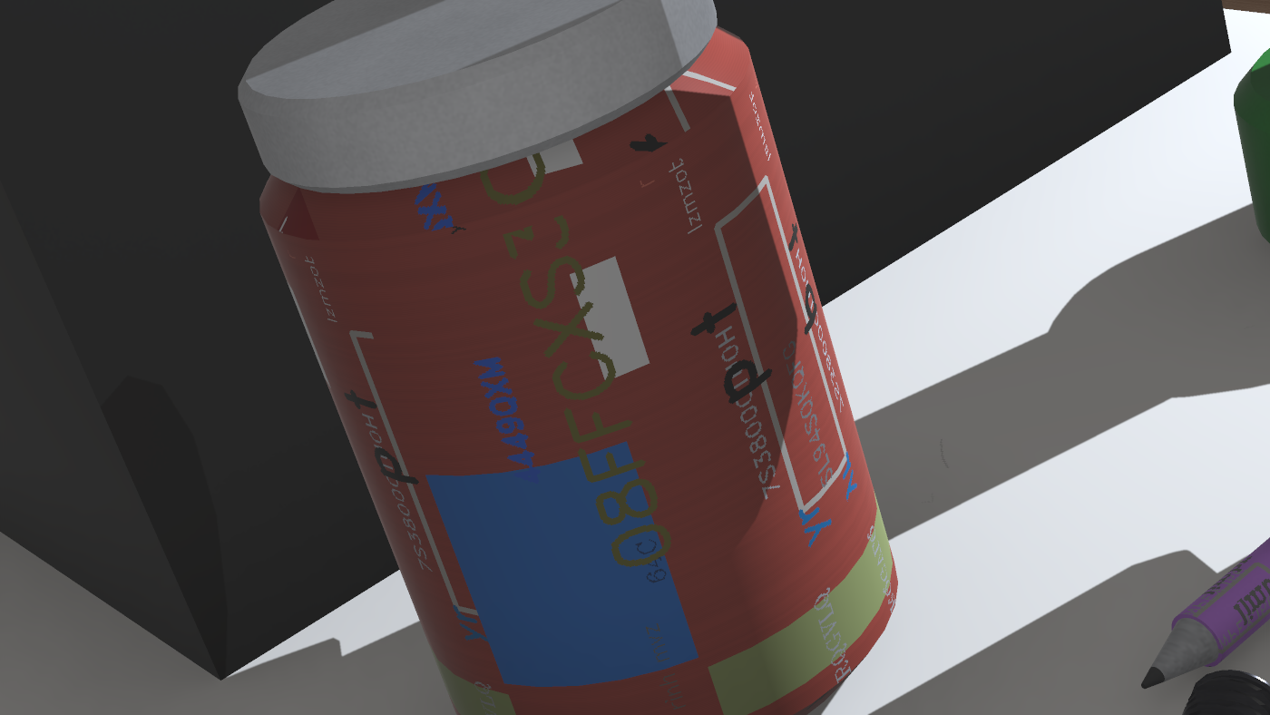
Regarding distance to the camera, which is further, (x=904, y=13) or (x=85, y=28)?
(x=904, y=13)

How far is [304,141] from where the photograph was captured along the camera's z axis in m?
0.323

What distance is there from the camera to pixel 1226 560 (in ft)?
1.216

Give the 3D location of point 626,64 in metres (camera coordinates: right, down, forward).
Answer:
(-0.001, -0.041, 0.319)

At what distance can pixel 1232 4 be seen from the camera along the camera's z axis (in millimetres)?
3318

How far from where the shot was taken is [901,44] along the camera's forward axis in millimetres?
504

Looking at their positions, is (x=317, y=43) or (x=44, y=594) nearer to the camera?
(x=317, y=43)

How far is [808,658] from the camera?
35.6cm

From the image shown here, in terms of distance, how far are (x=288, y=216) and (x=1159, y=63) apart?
287 mm

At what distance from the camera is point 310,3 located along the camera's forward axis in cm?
41.7

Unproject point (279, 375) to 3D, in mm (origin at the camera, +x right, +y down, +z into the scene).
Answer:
(-67, 3, 428)

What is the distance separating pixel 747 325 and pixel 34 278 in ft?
0.457

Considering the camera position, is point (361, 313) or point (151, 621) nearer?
point (361, 313)

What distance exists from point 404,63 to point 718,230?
5.1 cm

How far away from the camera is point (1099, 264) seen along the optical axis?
0.482 meters

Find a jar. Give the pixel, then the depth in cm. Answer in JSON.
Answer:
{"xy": [575, 350], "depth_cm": 32.5}

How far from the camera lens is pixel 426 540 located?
1.149 ft

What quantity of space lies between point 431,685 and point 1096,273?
0.558ft
